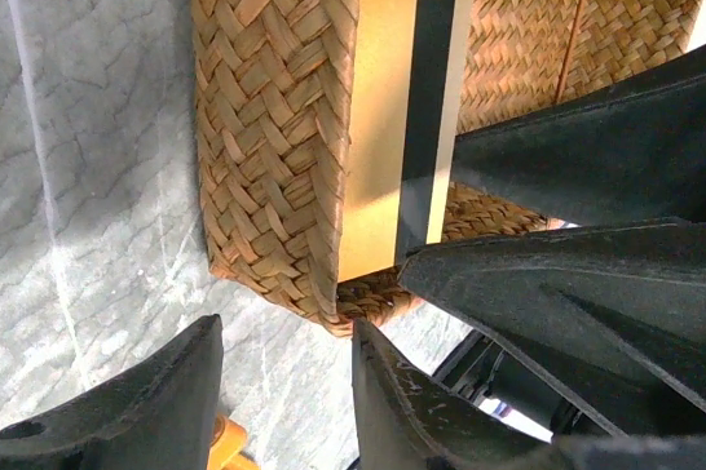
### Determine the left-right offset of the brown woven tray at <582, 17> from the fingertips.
right 15.4 centimeters

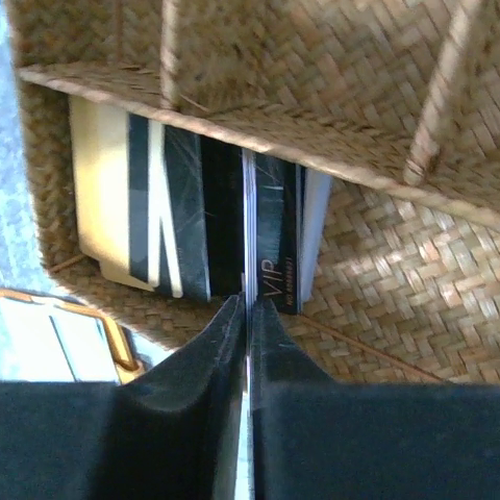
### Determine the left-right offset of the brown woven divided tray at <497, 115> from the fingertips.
right 8.5 centimeters

